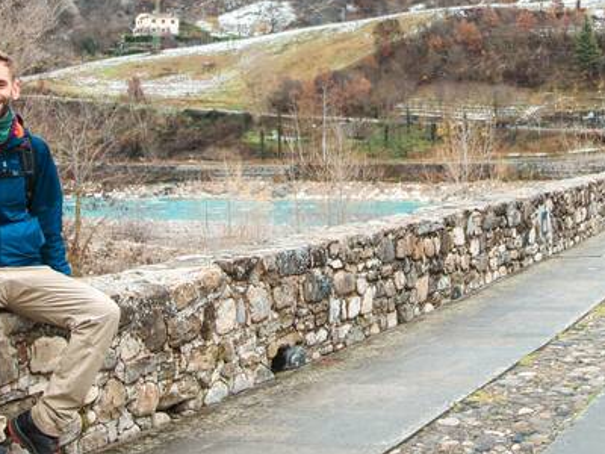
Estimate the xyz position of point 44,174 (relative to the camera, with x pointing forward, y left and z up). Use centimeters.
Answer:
(487, 126, 26)

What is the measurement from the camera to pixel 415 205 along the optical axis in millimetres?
56702

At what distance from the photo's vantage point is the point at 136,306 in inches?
213

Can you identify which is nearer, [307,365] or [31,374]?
[31,374]

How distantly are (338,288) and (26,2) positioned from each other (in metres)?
19.9

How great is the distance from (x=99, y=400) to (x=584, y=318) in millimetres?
4940

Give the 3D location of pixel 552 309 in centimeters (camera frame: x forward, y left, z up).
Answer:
(912, -225, -74)

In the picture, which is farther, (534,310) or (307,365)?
(534,310)

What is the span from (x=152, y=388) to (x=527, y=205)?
7.50 m

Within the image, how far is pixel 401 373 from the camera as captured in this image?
6.84 metres

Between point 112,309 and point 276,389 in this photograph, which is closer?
point 112,309

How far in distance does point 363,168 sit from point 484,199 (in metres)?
47.7

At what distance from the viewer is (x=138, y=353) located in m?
5.42

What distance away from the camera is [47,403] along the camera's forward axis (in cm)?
444

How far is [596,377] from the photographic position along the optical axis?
255 inches

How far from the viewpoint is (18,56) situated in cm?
2266

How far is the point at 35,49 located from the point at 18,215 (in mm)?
20027

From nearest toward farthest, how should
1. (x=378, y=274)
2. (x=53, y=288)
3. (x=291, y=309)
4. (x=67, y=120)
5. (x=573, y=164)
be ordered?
(x=53, y=288)
(x=291, y=309)
(x=378, y=274)
(x=67, y=120)
(x=573, y=164)

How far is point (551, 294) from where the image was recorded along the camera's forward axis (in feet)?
32.9

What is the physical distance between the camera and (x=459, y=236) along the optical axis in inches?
393

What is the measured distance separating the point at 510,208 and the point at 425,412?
6057 mm

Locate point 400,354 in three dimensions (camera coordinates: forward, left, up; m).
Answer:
(7.45, -0.72, -0.95)

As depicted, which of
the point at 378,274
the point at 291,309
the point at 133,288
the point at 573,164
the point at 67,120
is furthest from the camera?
the point at 573,164
